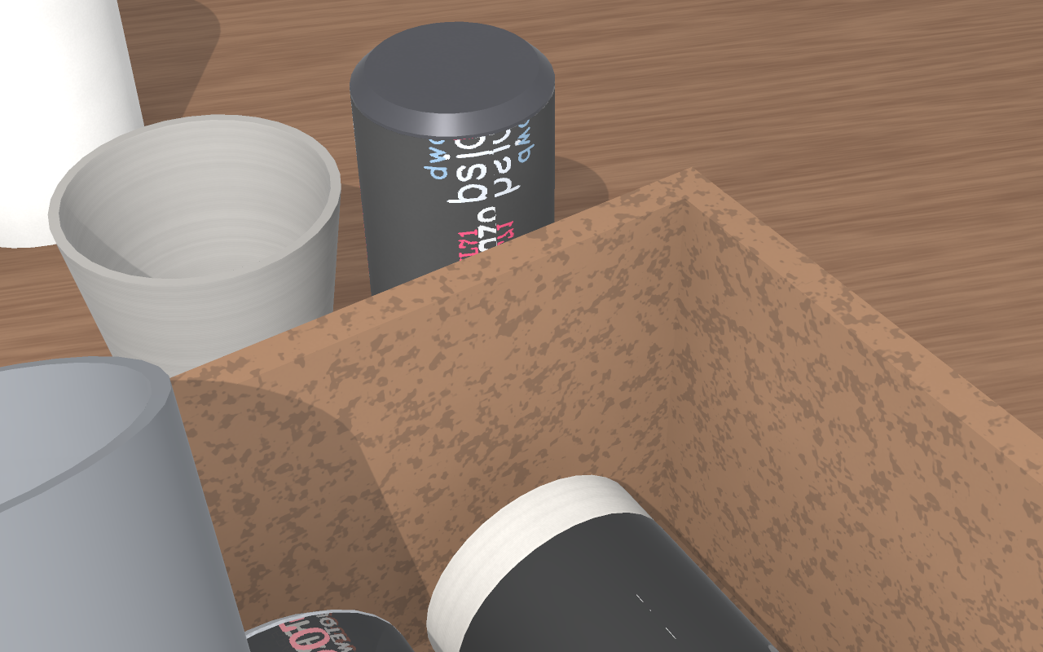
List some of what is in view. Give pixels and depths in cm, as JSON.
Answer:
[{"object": "cup", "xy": [199, 228], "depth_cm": 46.2}]

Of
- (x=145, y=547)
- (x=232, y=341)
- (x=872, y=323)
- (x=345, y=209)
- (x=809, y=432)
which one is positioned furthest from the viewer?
(x=345, y=209)

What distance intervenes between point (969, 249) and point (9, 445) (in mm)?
373

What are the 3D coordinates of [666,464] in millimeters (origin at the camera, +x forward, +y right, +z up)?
(411, 41, -39)

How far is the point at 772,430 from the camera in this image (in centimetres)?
35.5

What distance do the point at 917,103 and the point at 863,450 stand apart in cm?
31.2

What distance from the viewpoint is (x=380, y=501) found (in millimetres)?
351

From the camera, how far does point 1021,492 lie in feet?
0.93

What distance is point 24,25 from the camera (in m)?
0.48

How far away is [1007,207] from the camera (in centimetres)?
54.5

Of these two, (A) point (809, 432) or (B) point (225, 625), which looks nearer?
(B) point (225, 625)

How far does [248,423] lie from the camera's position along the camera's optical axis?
31.1 cm

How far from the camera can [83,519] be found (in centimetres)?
19.2

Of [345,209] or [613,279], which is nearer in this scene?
[613,279]

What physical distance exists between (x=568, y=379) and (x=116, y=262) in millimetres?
162

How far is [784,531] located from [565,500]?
6.1 cm

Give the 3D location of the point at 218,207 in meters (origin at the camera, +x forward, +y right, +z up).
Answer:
(0.460, -0.096, 0.038)

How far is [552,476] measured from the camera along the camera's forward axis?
0.38m
